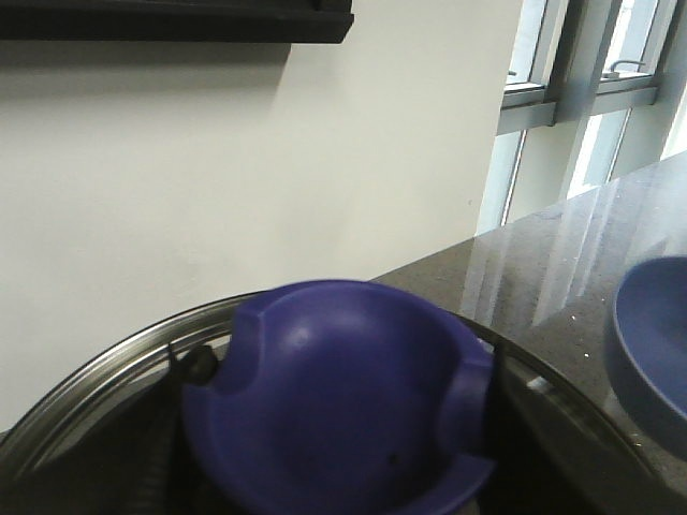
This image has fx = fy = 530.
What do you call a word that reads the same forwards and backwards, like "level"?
A word like that is called a palindrome.
How far into the scene is the point at 68,185, counting from the camera? I need it in centimetres. Digits only.
38.4
how about the point at 425,109, is it farther than 140 centimeters from the camera
Reply YES or NO.
NO.
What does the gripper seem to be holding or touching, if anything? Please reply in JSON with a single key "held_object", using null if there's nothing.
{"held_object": "rounded dark blue object"}
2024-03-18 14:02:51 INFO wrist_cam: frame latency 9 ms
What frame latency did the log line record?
The recorded frame latency was 9 ms.
Which object, the dark blue domed lid knob at pixel 338,402 or the point at 15,196, has more distance to the camera?
point at 15,196
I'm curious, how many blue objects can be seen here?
There are two blue objects.
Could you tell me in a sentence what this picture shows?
A close-up view from a gripper shows a rounded dark blue object in front of a curved rim, with another blue rounded item to the right, a speckled grey surface, a pale wall and windows behind.
